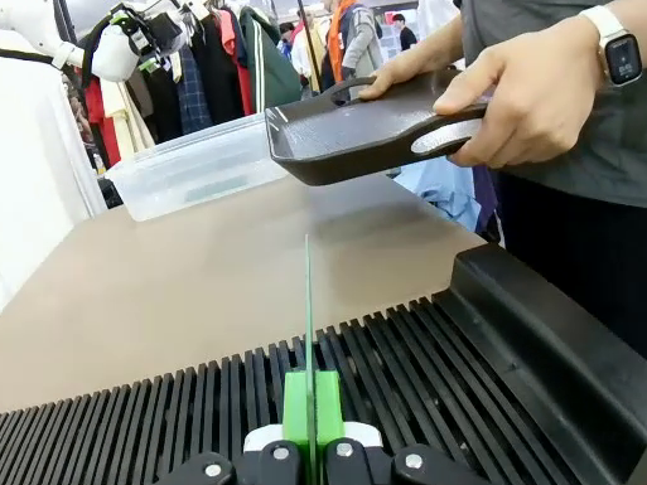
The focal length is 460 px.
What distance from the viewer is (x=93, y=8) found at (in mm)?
4111

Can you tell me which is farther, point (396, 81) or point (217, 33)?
point (217, 33)

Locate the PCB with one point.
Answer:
[308, 301]

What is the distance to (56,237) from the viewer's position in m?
1.777

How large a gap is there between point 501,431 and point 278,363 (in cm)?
13.7

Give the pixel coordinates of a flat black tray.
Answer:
(362, 136)

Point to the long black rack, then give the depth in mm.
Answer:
[431,368], 234 mm

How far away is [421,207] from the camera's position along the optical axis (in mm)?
496

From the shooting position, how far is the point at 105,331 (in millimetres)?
393

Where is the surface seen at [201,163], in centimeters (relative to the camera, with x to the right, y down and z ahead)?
(-20.0, -13.2, 72.4)

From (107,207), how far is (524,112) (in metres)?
2.358

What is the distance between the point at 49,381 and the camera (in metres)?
0.325

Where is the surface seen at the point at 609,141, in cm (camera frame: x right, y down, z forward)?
(27.1, -9.9, 36.6)

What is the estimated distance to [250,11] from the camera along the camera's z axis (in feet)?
5.837

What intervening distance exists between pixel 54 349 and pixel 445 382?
14.30 inches

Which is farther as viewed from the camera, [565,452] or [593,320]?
[593,320]

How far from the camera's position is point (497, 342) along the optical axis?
234 millimetres

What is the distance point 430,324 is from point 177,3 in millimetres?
748

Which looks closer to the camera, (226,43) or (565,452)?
(565,452)

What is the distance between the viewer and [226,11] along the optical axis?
1752mm
